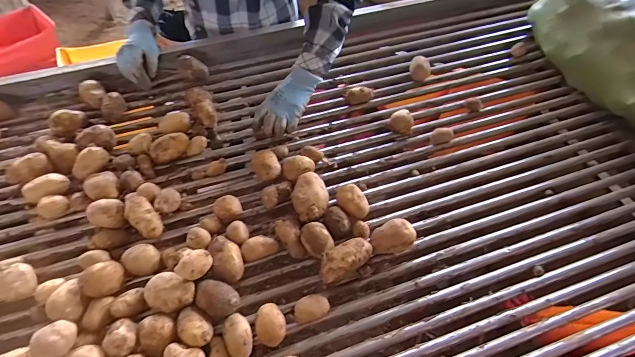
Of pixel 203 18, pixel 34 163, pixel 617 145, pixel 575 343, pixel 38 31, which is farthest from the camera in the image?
pixel 38 31

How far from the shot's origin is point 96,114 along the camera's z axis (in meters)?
0.892

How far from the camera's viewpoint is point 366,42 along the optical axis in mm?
1136

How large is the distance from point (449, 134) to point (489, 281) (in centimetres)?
35.0

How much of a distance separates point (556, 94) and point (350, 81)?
52.9 cm

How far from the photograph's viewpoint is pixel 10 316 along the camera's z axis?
0.641 m

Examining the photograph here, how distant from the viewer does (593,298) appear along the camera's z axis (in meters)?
0.666

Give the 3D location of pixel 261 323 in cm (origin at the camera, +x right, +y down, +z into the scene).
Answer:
(-8.9, 22.9, 58.7)

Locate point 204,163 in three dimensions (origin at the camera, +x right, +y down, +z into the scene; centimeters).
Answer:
(-25.0, -3.4, 82.7)

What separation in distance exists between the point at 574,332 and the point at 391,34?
2.867ft

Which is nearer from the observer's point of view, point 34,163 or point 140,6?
point 34,163

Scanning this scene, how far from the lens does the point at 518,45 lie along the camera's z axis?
3.546ft

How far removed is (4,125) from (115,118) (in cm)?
24.9

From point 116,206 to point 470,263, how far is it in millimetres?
661

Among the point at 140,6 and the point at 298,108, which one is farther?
the point at 140,6

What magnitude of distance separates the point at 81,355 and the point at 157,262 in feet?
0.544

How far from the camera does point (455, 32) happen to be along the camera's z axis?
3.975 feet

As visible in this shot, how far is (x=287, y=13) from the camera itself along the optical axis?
3.379 feet

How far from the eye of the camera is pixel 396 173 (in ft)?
2.659

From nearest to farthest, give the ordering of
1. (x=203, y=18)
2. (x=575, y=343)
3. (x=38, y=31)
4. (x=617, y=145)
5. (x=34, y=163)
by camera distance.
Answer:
(x=575, y=343), (x=34, y=163), (x=617, y=145), (x=203, y=18), (x=38, y=31)

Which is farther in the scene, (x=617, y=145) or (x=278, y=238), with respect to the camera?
(x=617, y=145)

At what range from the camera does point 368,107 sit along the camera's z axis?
0.935 meters

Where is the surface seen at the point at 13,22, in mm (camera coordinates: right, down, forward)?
(-1135, -581, 1387)
